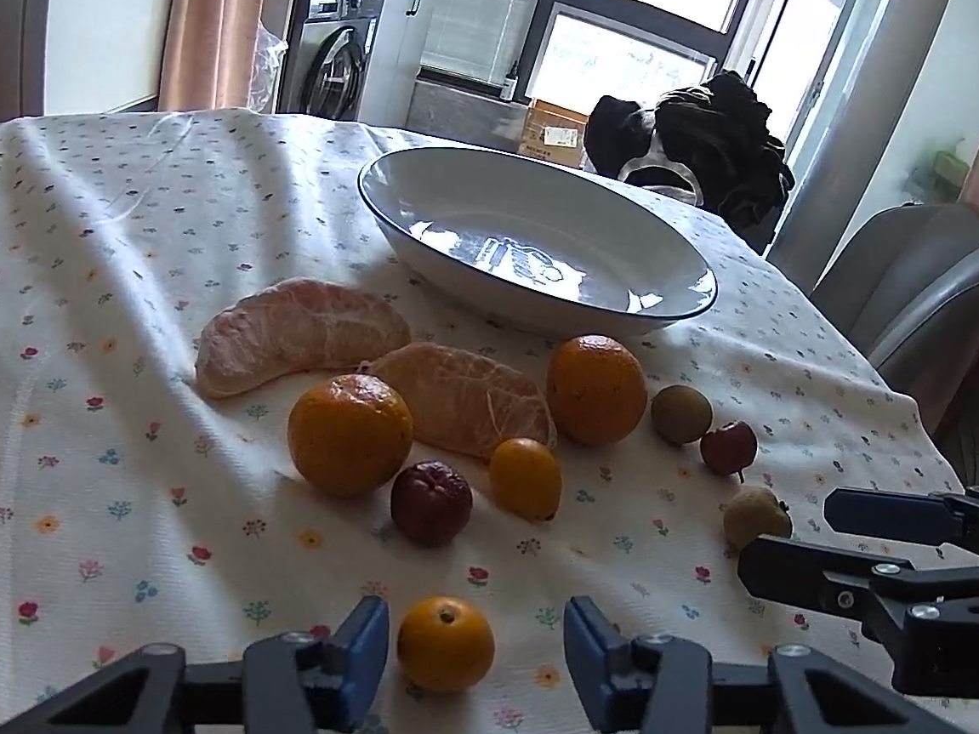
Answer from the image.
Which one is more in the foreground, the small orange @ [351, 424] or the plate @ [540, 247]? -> The small orange.
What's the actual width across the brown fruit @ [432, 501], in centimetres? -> 2.5 centimetres.
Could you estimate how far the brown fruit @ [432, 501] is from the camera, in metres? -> 0.190 metres.
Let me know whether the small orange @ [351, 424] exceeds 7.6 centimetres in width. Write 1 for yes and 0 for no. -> 0
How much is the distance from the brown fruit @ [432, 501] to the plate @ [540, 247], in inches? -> 9.5 inches.
